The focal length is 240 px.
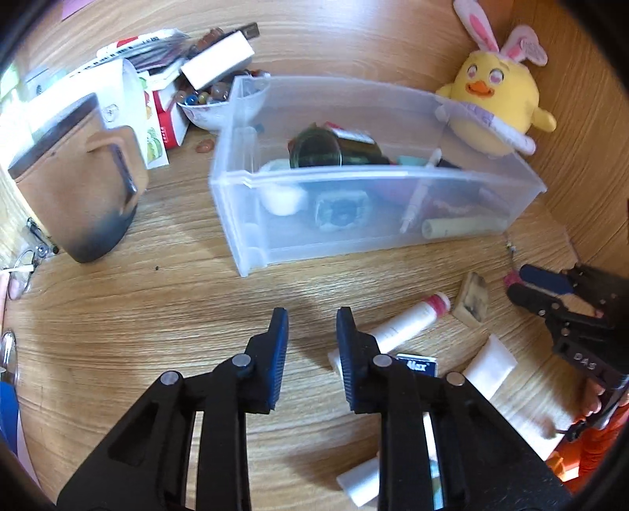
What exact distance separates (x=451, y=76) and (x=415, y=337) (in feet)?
1.41

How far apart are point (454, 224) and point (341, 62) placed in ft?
0.90

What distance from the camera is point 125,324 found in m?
0.12

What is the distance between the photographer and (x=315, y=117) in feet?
0.72

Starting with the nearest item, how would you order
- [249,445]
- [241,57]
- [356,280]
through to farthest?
[249,445] → [356,280] → [241,57]

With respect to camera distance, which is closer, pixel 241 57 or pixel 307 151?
pixel 307 151

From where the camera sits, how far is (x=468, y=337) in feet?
0.45

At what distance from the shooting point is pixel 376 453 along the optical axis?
9.4 centimetres

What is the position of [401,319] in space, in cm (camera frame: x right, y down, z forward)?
(5.0, 3.7, 12.9)

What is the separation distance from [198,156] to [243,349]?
202 mm

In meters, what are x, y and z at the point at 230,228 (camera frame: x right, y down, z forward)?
(-0.040, -0.012, 0.109)

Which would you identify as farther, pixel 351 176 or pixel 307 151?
pixel 307 151

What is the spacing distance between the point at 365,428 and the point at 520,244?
24.1 cm

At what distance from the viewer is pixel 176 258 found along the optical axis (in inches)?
5.99

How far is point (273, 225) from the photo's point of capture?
0.12 meters

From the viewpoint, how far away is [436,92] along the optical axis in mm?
306

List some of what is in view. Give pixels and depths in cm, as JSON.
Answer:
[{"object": "red cap", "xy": [437, 303], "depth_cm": 13.5}, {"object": "dark small box", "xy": [419, 366], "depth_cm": 11.9}, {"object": "wooden block", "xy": [472, 301], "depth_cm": 14.0}, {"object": "green bottle", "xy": [334, 151], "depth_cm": 12.6}]

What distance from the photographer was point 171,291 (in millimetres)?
138
